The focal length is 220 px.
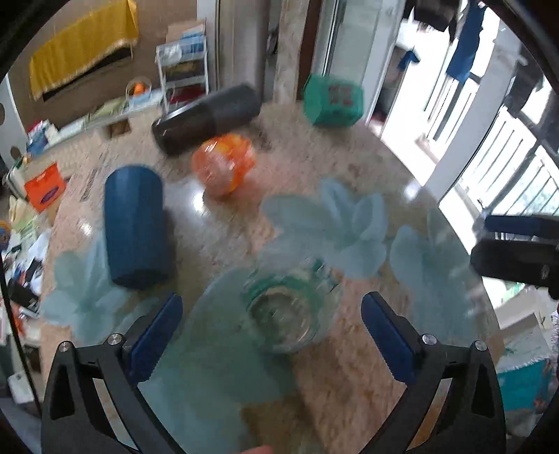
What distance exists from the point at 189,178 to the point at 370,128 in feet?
1.30

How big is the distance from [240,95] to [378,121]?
1849 mm

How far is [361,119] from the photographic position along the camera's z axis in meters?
0.43

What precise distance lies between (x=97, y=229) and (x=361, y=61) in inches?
69.40

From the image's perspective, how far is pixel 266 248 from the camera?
227mm

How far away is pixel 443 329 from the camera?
0.18 metres

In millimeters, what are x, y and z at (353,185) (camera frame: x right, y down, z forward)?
(113, -67, 293)

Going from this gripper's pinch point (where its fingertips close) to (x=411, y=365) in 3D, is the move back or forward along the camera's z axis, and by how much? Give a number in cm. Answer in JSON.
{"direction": "back", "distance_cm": 7.5}

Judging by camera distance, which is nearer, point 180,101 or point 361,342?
point 361,342

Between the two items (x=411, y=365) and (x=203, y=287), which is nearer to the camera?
(x=411, y=365)

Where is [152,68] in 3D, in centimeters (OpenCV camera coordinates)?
(-99.1, -132.2, 112.6)

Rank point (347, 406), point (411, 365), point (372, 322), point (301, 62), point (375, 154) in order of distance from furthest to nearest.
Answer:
point (301, 62) > point (375, 154) > point (347, 406) > point (372, 322) > point (411, 365)

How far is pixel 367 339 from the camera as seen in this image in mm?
179

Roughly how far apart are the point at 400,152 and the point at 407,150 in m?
0.18

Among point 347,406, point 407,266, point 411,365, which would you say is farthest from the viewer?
point 407,266

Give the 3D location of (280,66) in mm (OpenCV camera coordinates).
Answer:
(32, -1093, 1102)

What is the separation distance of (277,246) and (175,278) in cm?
11.3

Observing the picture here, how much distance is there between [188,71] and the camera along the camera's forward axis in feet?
3.41

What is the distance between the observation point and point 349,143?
1.178ft

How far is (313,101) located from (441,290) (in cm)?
38.3

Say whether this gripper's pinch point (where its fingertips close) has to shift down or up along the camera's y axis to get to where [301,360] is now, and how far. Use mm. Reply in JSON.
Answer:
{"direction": "down", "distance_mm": 81}

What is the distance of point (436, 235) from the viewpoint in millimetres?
259

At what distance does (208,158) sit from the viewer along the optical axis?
0.22 meters

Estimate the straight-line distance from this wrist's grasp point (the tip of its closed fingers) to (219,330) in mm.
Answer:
88

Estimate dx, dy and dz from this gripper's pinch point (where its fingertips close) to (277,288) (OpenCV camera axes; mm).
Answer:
(3, 20, 72)

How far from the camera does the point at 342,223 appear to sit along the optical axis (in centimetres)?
25.5

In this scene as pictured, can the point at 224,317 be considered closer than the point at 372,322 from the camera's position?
No
